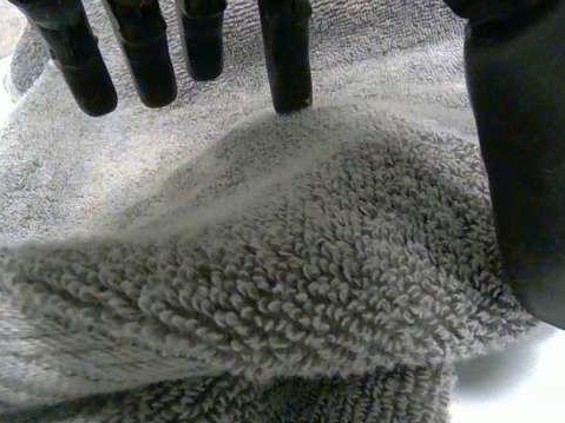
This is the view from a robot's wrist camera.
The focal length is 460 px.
Input: distance from camera to pixel (494,281)? Round it. Tell me briefly.
Output: Around 4in.
Input: What depth would a depth sensor at the camera report for pixel (406,410)? Round it. Tell me briefly.
Output: 4in or so.
Input: camera to pixel (409,33) distance pls
Round it. Tell me briefly.
Output: Pixel (409,33) sits about 10in away.
Input: How far into the scene is pixel (30,323), counting from the camera? Round it. Tell me briefly.
Output: 3in from the camera.
Input: Tell me how far into the scene pixel (76,230) sits, measured from the camera. Round it. Tell me briefly.
Output: About 8in from the camera.
Input: Give the depth of pixel (391,47) relative to the camera. Round it. Tell me briefly.
Output: About 10in.
